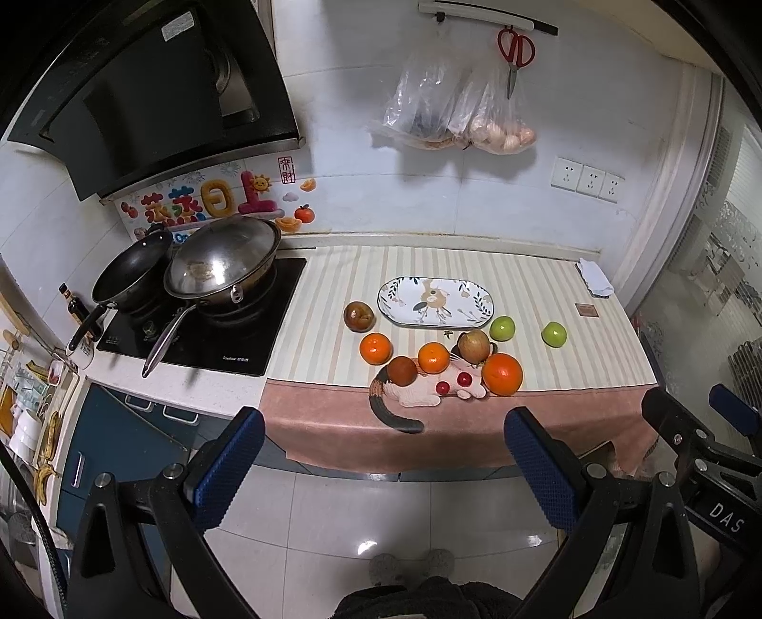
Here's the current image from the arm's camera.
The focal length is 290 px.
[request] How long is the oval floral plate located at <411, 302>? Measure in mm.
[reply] That's around 280 mm.
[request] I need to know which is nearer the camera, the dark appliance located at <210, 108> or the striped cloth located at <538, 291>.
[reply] The dark appliance sits closer.
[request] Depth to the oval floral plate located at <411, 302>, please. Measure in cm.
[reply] Around 71 cm.
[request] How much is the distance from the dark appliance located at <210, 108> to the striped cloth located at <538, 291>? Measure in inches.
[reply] About 36 in apart.
